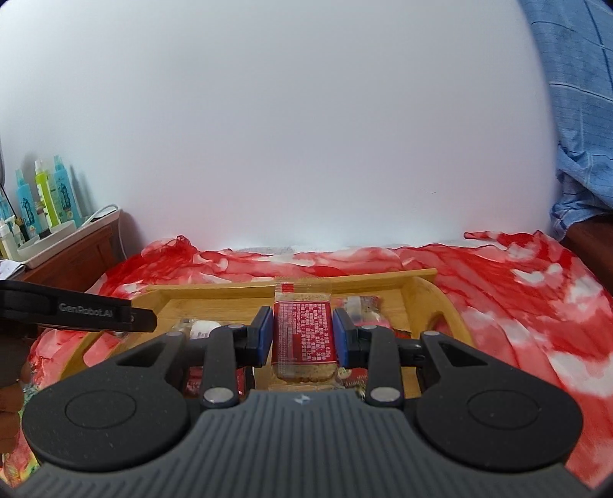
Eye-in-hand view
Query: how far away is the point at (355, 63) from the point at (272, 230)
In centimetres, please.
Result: 34.7 cm.
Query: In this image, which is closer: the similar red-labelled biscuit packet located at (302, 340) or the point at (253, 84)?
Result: The similar red-labelled biscuit packet located at (302, 340).
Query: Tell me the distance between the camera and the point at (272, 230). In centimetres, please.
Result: 55.7 cm.
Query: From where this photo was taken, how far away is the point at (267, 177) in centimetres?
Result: 51.5 cm.
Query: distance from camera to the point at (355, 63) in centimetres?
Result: 39.8 cm.
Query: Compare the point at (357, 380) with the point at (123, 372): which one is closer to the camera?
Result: The point at (123, 372).
